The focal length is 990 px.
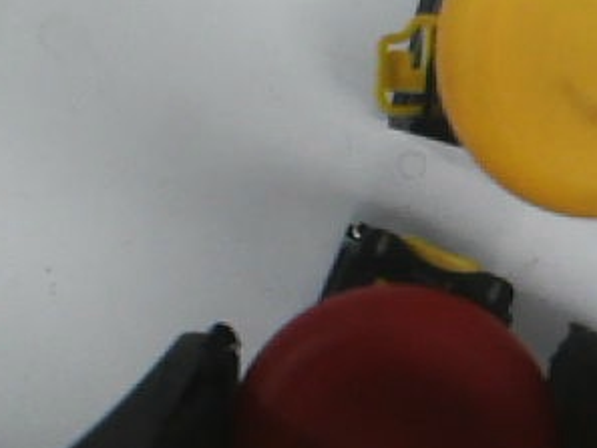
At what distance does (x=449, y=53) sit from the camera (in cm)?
10.9

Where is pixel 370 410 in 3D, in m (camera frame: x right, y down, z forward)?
(0.008, 0.021, 0.112)

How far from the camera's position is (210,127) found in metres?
0.184

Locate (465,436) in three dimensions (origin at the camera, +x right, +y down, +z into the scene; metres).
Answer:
(0.019, 0.024, 0.112)

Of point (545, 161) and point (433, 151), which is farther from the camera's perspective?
point (433, 151)

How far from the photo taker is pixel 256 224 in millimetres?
186

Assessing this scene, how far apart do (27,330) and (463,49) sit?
0.366 ft

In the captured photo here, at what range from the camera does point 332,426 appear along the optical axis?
11.2cm

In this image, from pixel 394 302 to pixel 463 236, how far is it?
0.242 feet

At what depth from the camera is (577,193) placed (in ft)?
0.356

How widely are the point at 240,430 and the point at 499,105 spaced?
4.4 cm

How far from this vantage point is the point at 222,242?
0.610ft

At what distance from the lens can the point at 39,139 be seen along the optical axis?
0.185 m

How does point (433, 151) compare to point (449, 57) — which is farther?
point (433, 151)

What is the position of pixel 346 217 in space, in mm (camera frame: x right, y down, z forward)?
(9, -1, 185)

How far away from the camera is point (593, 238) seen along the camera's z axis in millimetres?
185

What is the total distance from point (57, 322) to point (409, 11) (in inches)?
3.40

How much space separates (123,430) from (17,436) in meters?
0.102

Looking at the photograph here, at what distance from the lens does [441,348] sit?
0.367 ft

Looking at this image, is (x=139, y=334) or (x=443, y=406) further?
(x=139, y=334)
